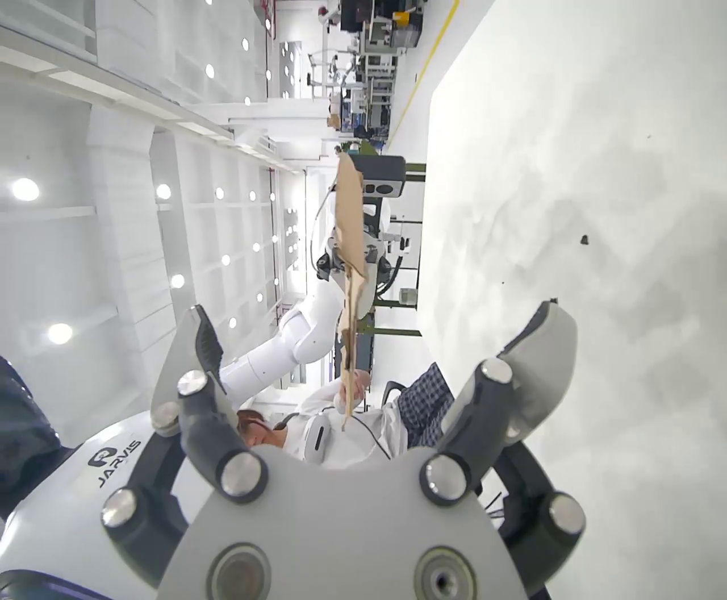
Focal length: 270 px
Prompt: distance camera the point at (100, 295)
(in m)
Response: 3.60 meters.

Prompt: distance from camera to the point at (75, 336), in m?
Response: 3.28 meters.

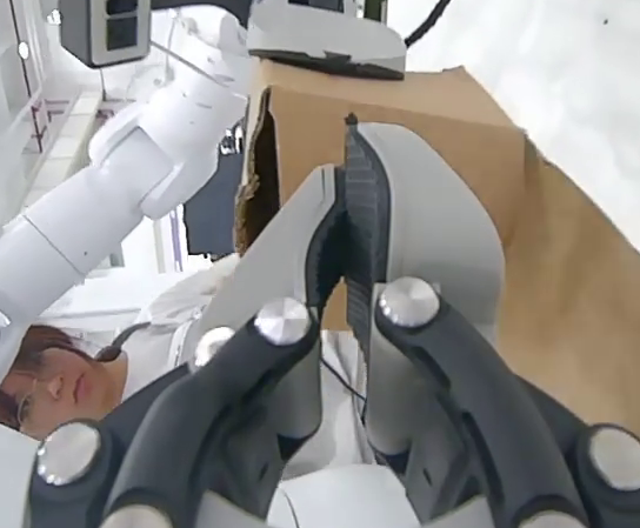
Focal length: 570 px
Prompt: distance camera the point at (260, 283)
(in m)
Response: 0.10 meters.

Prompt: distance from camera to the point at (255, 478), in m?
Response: 0.09 meters.

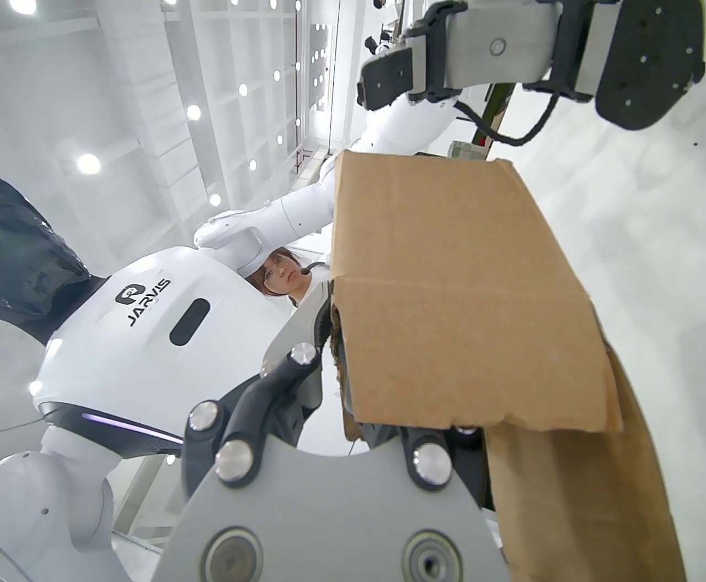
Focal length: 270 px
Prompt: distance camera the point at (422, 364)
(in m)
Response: 0.06 meters.

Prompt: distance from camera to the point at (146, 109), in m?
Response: 3.34 meters.

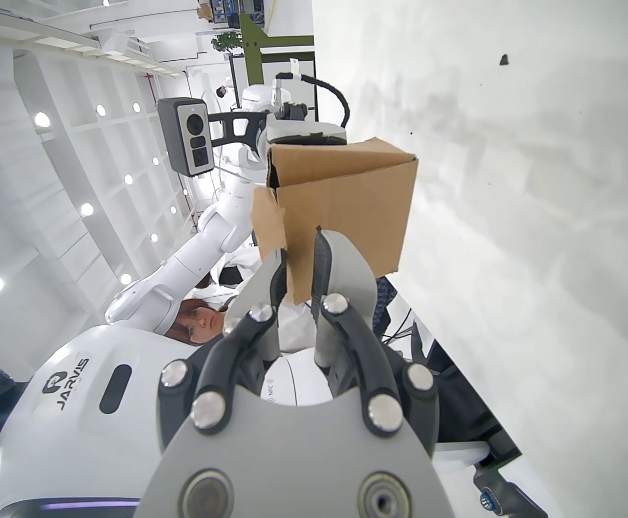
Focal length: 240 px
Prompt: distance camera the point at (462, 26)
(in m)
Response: 0.18 meters.

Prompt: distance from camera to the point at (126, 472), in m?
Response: 0.25 meters.

